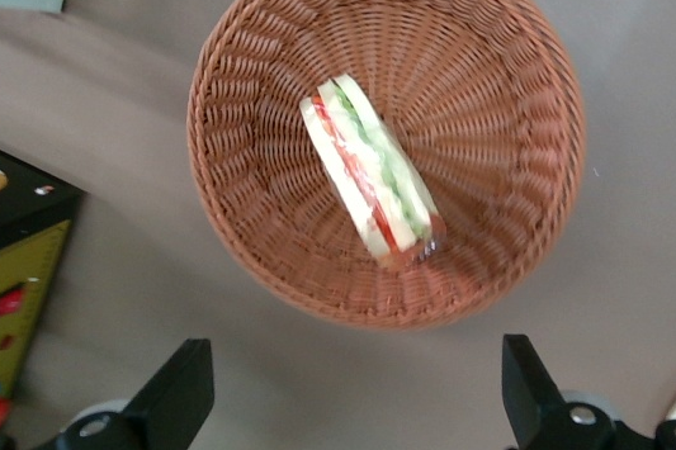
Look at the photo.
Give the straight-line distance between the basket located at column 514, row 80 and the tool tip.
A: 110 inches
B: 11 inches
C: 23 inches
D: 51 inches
B: 11 inches
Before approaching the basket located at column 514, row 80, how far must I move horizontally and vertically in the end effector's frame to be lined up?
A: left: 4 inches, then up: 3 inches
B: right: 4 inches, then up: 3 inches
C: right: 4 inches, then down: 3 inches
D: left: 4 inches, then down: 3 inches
B: right: 4 inches, then up: 3 inches
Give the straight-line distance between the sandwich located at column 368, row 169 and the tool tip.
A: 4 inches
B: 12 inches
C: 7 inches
C: 7 inches
